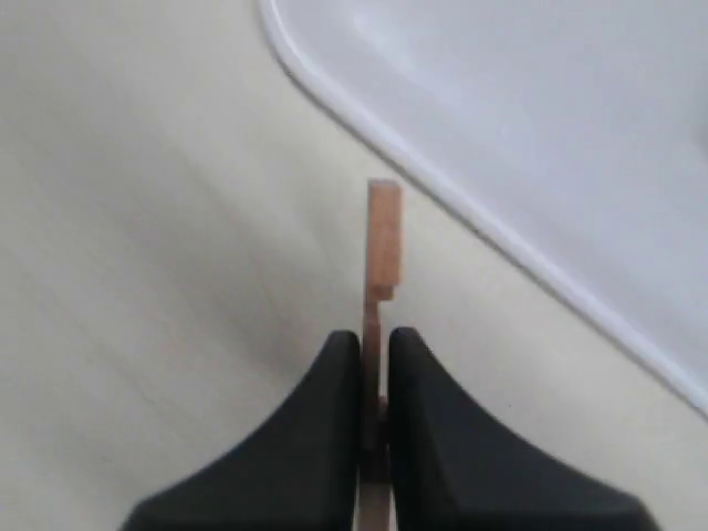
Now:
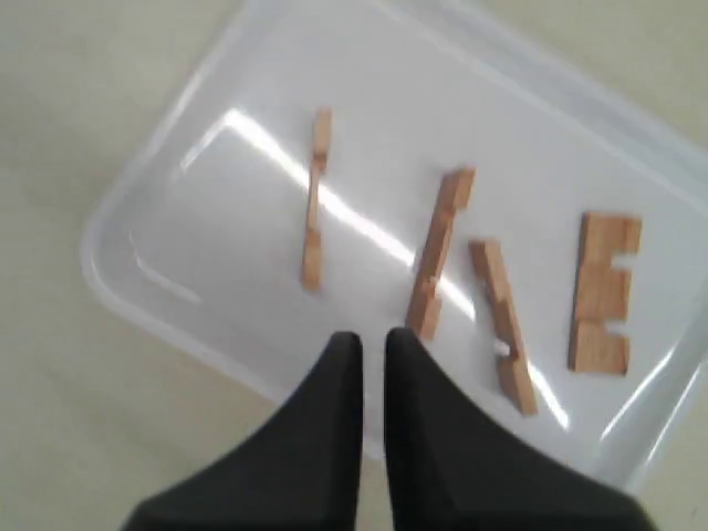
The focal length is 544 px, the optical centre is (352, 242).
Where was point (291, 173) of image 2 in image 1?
out of view
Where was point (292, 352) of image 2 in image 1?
[550, 186]
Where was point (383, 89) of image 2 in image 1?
out of view
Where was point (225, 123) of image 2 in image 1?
out of view
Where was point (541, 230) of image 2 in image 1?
out of view
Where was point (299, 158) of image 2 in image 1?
out of view
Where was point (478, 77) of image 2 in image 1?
out of view
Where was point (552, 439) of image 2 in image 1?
out of view
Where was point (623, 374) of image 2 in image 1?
out of view
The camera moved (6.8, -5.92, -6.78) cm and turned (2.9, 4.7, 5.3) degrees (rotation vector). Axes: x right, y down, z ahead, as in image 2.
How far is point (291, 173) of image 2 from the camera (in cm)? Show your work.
In image 1: out of view, so can't triangulate
Estimated depth ≈ 23.2 cm
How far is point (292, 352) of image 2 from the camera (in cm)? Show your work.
In image 1: (550, 186)
Lens distortion: small
Corrected for the turn = (550, 186) rotated by (-2.9, -4.7, -5.3) degrees = (496, 199)
Shift in x = 496 - 292 = 204 px
Pixels from centre = 496 - 352 = 144 px
Depth = (focal length × move right - pixels from centre × move ahead) / shift = (544 × 6.8 - 144 × (-6.78)) / 204 = (3699.2 - (-976.32)) / 204 = 4675.52 / 204 = 22.9 cm
